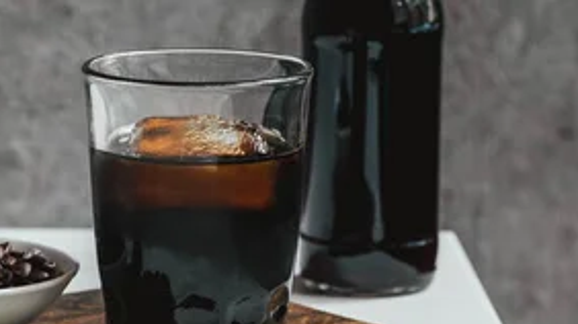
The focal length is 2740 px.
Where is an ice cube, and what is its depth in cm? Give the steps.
Pixel: (199, 138)
Endpoints: (134, 136), (275, 136)
Apparent size = 275 - 134 = 141 px
Real size ~ 4.8 cm
Distance from the camera = focal length * real size / apparent size = 2740 * 4.8 / 141 = 93.3 cm
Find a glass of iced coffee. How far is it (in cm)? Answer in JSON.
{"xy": [197, 197], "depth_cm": 92.5}
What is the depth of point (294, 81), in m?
0.94
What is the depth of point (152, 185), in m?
0.93
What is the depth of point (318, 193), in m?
1.11
